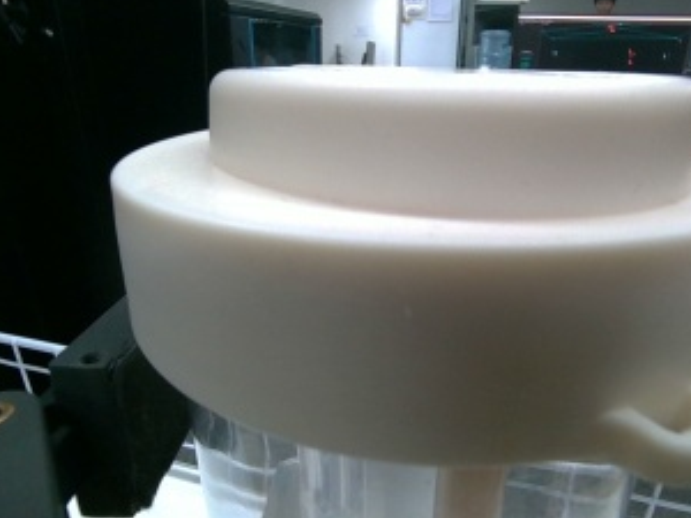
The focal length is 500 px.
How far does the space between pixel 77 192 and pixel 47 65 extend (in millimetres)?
306

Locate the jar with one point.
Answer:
(374, 489)

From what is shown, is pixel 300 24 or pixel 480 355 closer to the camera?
pixel 480 355

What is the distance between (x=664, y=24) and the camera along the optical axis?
1.498 metres

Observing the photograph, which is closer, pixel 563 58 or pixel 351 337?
pixel 351 337

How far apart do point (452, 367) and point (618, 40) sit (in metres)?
1.860

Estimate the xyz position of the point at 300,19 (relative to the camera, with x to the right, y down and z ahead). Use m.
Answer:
(-0.132, -0.710, 1.483)

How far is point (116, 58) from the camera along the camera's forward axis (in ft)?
3.895

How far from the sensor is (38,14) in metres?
1.080

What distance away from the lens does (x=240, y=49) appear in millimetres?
1250

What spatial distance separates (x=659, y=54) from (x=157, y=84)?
1.489 meters

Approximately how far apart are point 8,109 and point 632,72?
1.744 meters

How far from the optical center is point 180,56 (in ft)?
3.796

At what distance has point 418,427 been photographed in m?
0.047

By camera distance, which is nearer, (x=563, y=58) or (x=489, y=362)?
(x=489, y=362)

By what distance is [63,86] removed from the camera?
114.0cm

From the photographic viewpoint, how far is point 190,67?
45.87 inches

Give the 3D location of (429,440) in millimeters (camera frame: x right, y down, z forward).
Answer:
(8, 18, 48)
